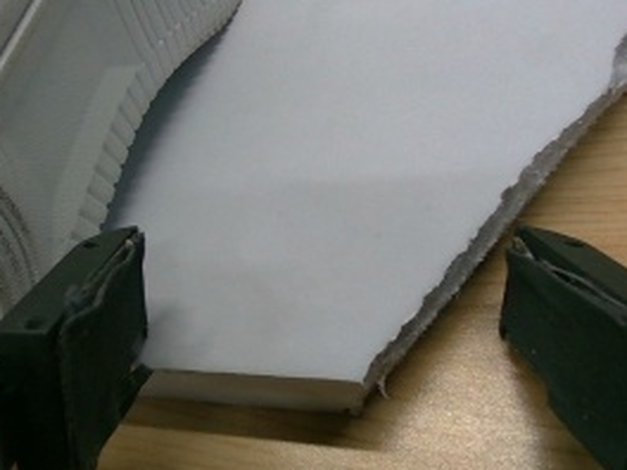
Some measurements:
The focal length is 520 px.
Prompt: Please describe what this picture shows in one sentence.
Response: A flat, pale board with a rough, torn-looking grey edge lies between two dark gripper fingers, with a light-coloured ribbed object beside it on the left.

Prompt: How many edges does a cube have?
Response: A cube has twelve edges.

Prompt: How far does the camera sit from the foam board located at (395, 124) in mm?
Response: 125 mm

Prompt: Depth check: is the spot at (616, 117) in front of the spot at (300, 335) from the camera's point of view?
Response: no

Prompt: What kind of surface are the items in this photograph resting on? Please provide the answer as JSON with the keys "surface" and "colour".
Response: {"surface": "wood-grain surface", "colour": "light brown"}

